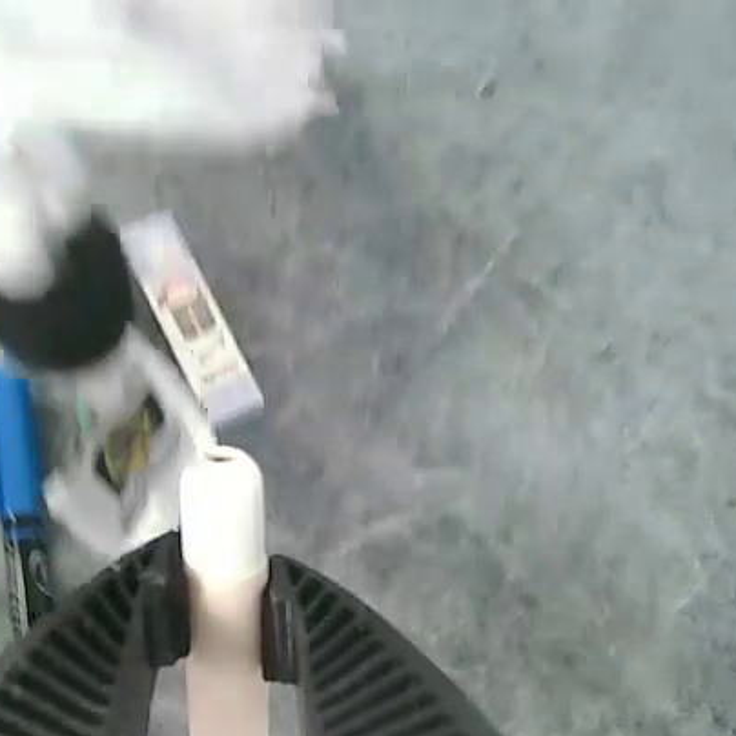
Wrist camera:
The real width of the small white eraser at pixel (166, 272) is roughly 17 millimeters.
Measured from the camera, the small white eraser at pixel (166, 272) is 239 millimeters away.
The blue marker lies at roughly 225 millimeters from the camera.
